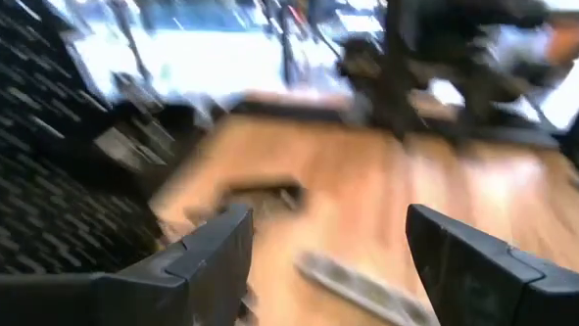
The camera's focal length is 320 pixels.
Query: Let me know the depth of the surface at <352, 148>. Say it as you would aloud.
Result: Six hundred sixty-four millimetres.
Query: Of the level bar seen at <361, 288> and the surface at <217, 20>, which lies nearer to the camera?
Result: The level bar seen at <361, 288>.
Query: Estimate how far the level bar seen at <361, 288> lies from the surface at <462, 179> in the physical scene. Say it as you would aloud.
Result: Three hundred four millimetres.
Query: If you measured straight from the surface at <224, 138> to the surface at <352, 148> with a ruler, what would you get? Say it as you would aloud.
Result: Two hundred eighty-seven millimetres.
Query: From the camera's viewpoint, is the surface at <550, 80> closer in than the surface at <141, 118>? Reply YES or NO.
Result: YES.
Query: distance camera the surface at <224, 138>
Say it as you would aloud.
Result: Seven hundred twenty-seven millimetres.
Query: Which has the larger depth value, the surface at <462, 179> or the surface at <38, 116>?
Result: The surface at <462, 179>.
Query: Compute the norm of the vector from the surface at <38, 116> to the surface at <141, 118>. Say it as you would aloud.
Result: Eighty-one millimetres.
